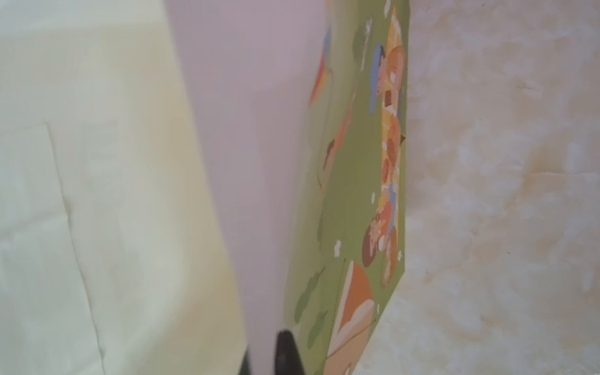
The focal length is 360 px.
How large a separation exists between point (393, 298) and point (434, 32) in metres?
0.262

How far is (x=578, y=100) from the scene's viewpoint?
33.3 cm

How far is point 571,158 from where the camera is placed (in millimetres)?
335

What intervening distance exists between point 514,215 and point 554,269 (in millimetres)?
50

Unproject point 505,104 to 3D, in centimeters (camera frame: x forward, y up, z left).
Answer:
(35.3, 7.6, -19.4)

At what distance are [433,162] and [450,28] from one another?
132 millimetres

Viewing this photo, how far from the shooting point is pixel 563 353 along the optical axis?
338 mm

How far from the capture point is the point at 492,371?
0.357 metres

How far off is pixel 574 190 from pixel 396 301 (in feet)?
0.604

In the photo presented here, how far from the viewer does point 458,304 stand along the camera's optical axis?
1.204ft

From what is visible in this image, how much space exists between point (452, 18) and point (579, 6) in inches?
4.05

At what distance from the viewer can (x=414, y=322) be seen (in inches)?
15.01

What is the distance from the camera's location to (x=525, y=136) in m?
0.347

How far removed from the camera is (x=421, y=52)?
38.2cm

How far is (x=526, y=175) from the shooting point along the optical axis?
34.8cm

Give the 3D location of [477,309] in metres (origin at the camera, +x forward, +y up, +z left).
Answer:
(0.361, -0.103, -0.162)

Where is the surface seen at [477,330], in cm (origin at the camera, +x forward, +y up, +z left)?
(36.1, -12.1, -16.1)

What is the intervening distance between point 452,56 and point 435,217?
0.155 meters
